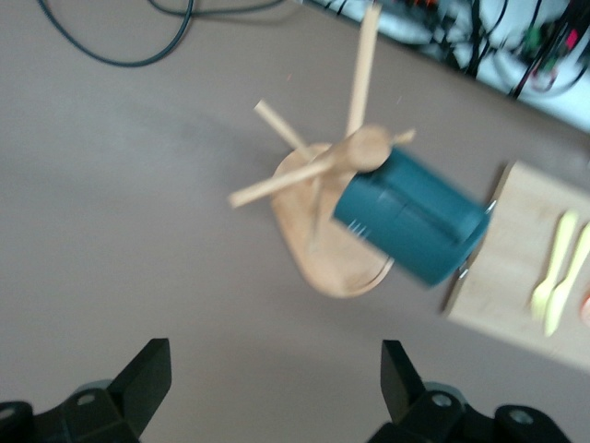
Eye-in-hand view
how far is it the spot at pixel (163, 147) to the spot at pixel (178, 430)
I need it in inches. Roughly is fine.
Roughly 16 inches

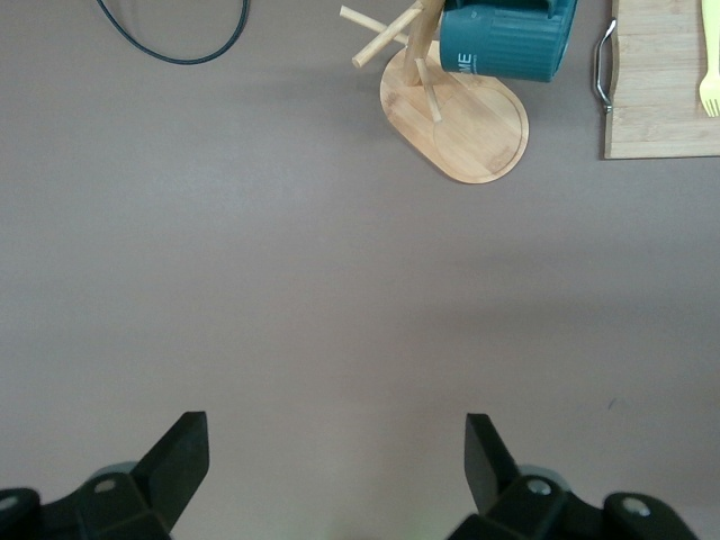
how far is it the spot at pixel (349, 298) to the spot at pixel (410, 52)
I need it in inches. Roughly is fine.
Roughly 13 inches

